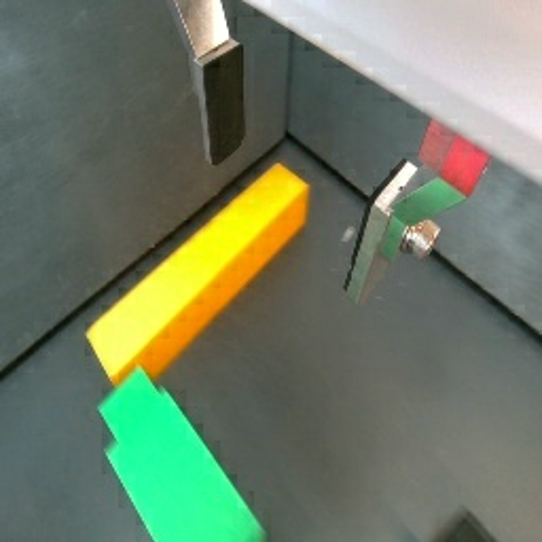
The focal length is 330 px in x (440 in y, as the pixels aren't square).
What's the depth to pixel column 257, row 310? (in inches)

11.2

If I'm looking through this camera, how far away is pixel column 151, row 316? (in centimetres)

23.8

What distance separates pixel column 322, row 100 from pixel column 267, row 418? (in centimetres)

25.3

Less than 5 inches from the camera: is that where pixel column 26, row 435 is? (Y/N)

N

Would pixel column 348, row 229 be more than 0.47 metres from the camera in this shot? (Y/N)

N

